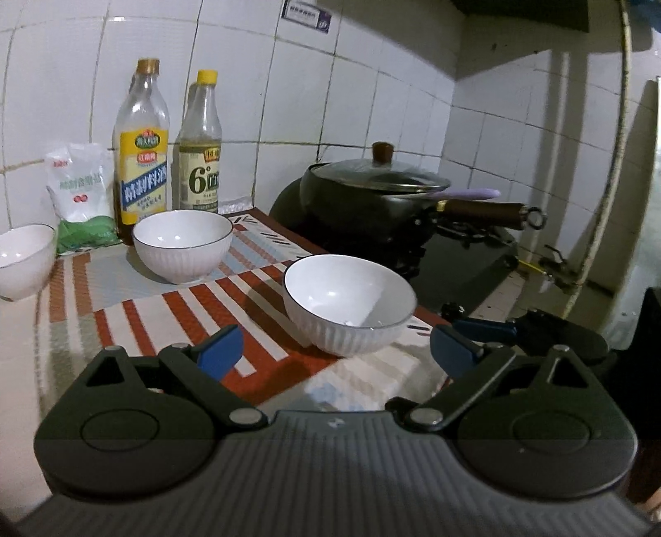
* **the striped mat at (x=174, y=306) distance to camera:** 282 mm.
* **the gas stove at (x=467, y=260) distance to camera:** 660 mm.
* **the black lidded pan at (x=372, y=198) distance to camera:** 444 mm.
